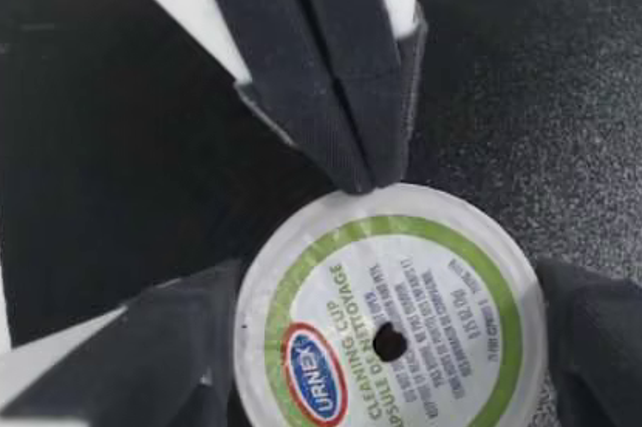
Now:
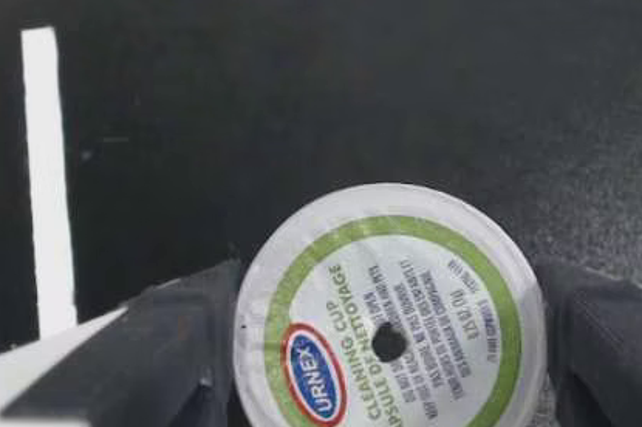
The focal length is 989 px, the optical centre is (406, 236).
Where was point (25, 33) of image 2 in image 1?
out of view
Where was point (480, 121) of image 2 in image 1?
out of view
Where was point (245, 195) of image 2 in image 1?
[207, 96]
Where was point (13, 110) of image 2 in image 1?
out of view
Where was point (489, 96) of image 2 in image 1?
out of view
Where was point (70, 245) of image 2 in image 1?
out of view
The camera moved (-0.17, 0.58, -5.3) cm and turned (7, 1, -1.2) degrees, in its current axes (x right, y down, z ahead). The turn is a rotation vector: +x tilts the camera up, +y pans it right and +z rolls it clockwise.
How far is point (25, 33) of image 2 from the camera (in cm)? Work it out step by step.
Match in image 1: out of view, so can't triangulate
Depth ≈ 25.8 cm
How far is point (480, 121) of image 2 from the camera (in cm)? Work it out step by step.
Match in image 1: out of view, so can't triangulate
Depth ≈ 25.7 cm
